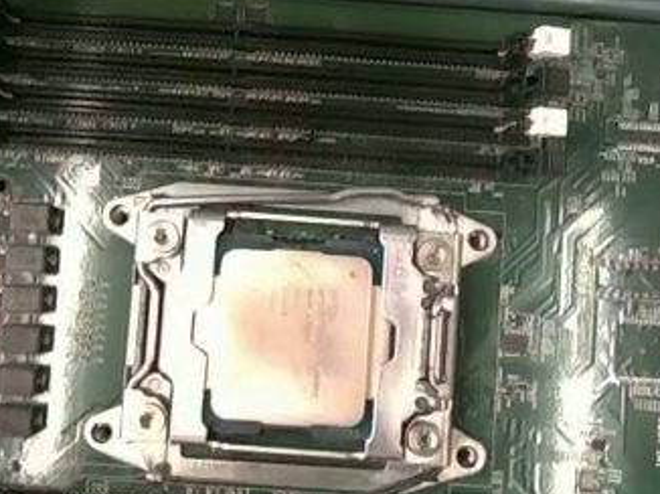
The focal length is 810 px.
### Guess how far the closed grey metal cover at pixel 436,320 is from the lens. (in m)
The camera is separated from the closed grey metal cover at pixel 436,320 by 0.205 metres.

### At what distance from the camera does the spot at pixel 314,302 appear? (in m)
By my estimate, the spot at pixel 314,302 is 0.201 metres from the camera.

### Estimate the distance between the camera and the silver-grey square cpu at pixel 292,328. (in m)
Measured from the camera, the silver-grey square cpu at pixel 292,328 is 0.201 metres away.

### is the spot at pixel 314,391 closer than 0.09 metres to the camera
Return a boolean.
false

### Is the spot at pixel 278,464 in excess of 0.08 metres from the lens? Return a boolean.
true

